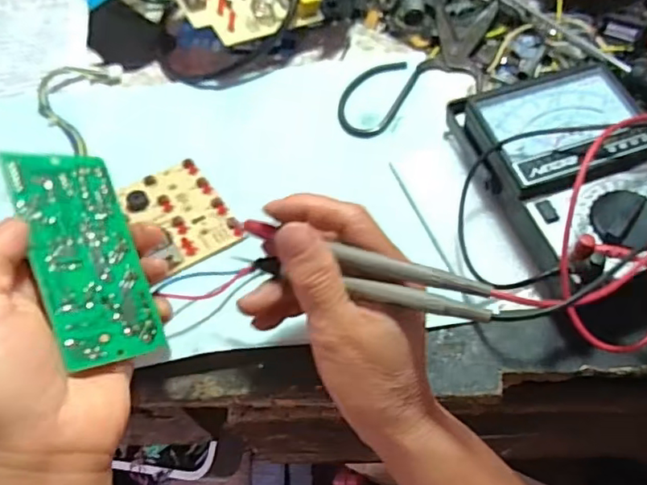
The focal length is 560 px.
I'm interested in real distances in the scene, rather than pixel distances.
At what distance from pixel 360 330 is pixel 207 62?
0.34 meters

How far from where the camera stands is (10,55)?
0.54 meters

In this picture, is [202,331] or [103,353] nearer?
[103,353]

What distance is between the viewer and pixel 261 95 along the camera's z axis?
0.49 meters

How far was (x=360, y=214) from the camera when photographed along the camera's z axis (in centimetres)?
28.0

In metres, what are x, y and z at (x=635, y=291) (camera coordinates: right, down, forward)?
(0.193, 0.030, 0.320)

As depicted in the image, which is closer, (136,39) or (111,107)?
(111,107)

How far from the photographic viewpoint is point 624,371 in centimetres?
31.3

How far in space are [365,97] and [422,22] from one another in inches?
4.72

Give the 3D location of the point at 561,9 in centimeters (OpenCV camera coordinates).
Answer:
(21.2, -20.6, 48.4)

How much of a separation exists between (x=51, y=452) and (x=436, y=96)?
35.6 centimetres

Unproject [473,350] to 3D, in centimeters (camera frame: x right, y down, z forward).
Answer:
(9.4, 6.7, 33.6)

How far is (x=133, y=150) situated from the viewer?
1.524ft

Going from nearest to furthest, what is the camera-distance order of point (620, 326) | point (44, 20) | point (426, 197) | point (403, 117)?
point (620, 326), point (426, 197), point (403, 117), point (44, 20)

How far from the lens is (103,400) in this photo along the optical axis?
0.909 feet

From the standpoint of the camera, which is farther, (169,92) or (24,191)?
(169,92)

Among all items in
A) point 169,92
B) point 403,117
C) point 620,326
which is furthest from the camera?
point 169,92

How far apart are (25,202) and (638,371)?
344 mm

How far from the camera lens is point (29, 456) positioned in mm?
240

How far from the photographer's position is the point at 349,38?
509 millimetres

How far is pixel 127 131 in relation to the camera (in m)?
0.47

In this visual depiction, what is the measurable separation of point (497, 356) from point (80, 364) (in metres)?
0.22

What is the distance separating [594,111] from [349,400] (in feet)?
0.86
